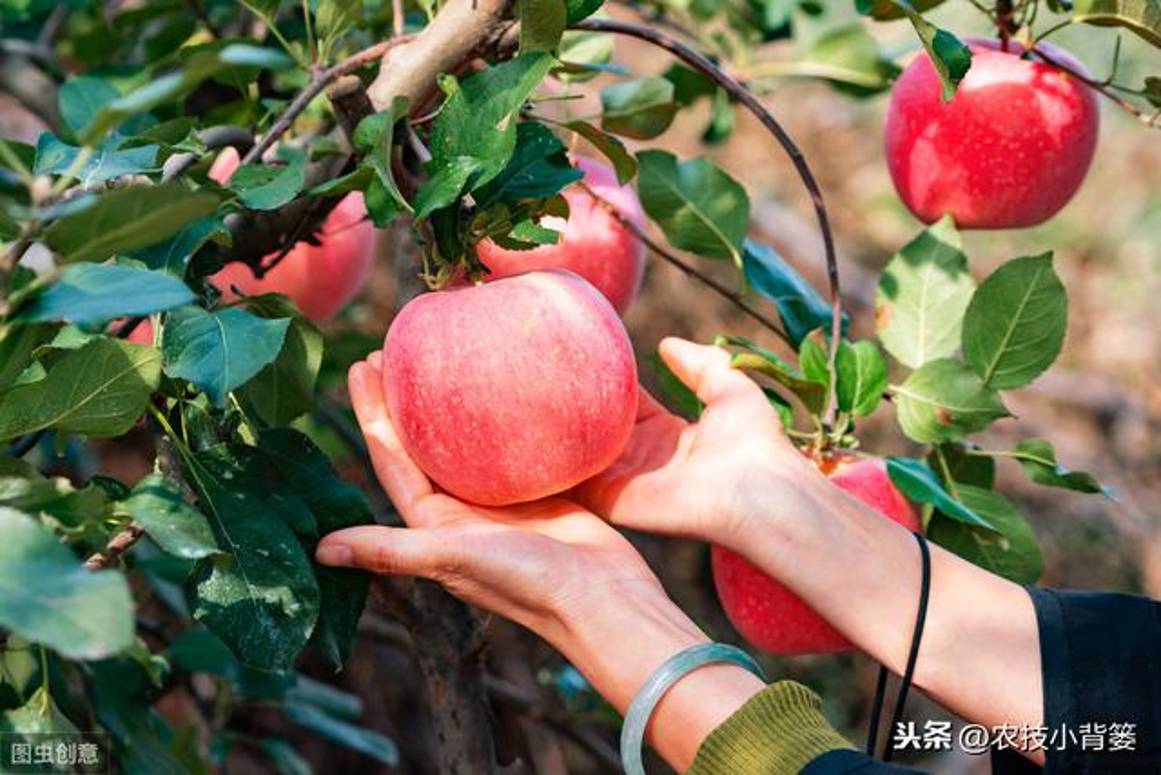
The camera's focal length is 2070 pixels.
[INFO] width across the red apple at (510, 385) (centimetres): 8
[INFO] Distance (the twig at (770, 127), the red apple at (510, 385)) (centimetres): 16
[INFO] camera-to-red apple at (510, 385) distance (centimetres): 70
